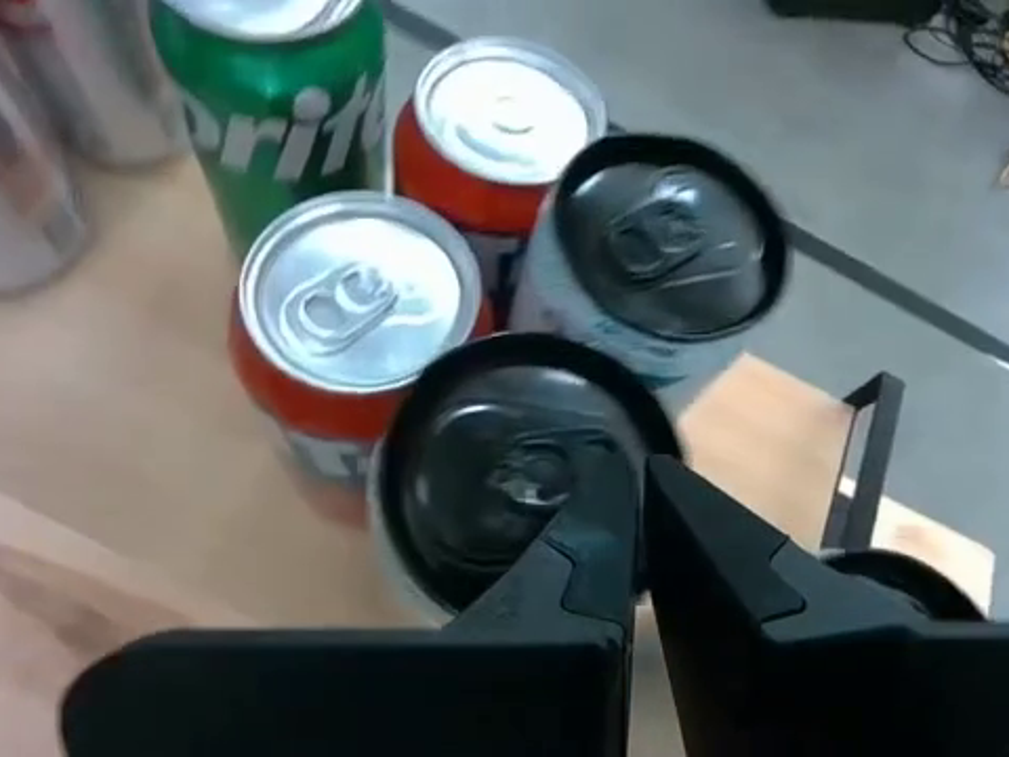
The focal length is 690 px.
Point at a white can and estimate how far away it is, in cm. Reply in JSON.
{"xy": [656, 270], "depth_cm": 14.0}
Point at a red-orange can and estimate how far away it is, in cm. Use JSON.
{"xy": [362, 297], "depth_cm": 15.8}
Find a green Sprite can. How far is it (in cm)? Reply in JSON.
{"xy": [272, 62], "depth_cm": 18.8}
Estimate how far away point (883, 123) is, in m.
1.997
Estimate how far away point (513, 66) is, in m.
0.201
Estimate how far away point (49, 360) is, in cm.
24.9
